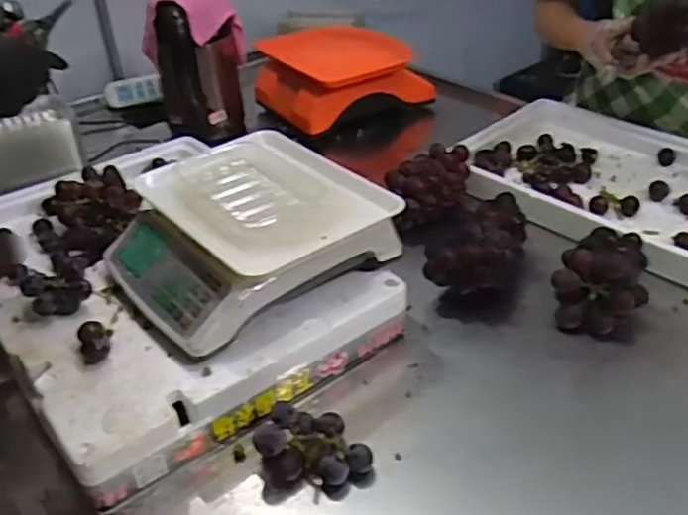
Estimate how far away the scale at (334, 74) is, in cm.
133.1
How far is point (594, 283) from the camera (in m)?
0.774
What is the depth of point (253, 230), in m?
0.737
